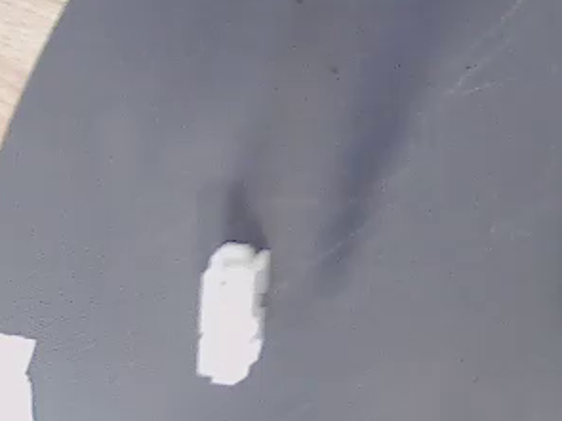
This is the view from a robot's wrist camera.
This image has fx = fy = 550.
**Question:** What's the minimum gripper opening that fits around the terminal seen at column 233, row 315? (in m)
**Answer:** Approximately 0.016 m.

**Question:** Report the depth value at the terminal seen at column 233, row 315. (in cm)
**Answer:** Approximately 12.5 cm.

